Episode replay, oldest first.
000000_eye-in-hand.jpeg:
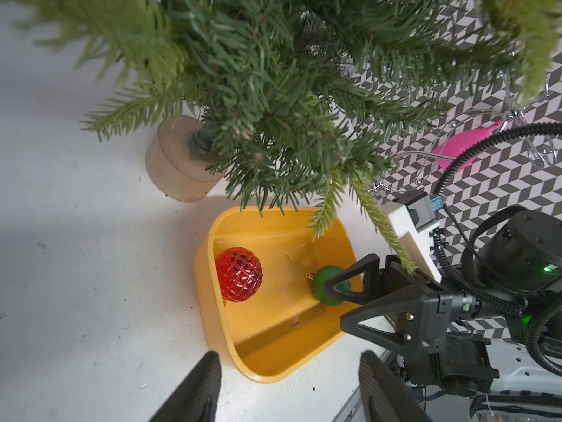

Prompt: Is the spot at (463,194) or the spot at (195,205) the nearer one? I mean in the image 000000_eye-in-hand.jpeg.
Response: The spot at (195,205).

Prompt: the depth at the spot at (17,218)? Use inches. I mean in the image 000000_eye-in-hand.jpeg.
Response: 7.1 inches.

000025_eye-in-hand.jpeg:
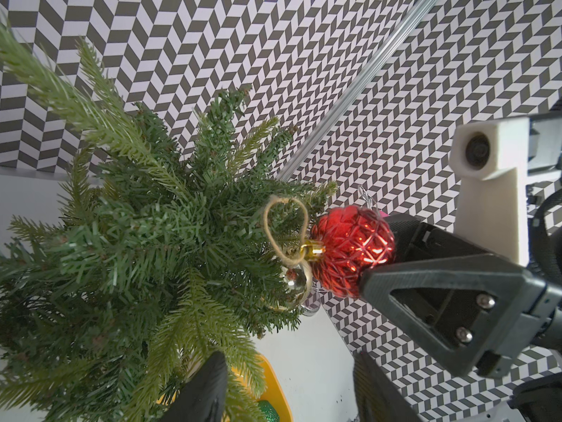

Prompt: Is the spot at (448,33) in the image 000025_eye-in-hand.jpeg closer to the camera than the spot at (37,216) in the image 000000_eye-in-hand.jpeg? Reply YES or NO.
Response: NO.

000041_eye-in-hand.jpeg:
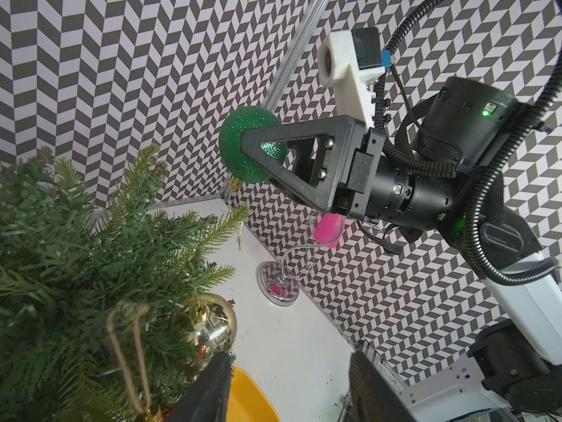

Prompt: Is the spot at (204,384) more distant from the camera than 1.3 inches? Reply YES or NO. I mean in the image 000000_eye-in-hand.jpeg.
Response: YES.

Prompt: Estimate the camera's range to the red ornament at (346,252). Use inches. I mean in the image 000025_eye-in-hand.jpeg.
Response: 5.2 inches.

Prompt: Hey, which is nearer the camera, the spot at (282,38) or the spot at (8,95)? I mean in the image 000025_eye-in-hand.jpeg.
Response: The spot at (8,95).

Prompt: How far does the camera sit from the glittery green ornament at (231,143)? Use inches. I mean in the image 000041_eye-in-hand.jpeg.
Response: 7.2 inches.

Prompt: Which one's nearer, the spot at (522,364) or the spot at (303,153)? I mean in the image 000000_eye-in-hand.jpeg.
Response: The spot at (303,153).

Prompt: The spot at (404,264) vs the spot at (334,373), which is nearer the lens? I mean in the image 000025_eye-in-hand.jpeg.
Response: The spot at (404,264).

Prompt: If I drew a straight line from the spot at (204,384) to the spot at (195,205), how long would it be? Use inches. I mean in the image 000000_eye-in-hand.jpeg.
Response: 9.6 inches.

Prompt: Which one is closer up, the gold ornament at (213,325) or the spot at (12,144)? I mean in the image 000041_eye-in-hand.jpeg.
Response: The gold ornament at (213,325).

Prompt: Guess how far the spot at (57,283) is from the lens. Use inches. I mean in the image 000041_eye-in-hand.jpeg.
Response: 5.3 inches.

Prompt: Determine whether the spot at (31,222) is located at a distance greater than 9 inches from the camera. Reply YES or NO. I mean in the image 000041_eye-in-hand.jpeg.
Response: NO.

